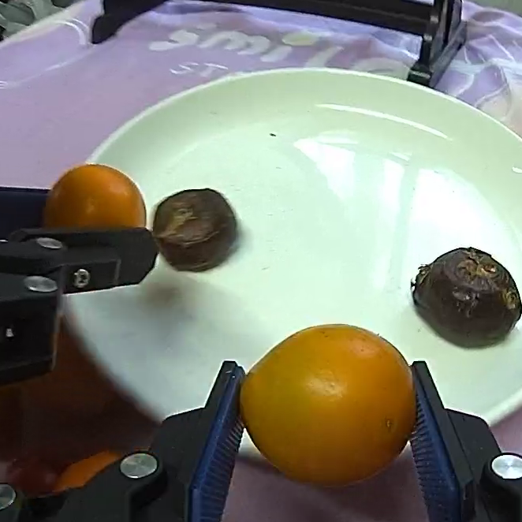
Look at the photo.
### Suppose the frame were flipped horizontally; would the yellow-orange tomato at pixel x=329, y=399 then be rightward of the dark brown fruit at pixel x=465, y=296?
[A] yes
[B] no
[A]

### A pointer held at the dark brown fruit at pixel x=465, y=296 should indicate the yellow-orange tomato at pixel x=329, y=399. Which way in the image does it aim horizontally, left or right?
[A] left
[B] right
[A]

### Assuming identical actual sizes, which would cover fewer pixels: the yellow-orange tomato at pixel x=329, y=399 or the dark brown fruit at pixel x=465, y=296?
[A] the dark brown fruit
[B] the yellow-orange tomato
[A]

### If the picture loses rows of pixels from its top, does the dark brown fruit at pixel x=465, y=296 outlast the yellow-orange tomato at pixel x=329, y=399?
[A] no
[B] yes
[A]

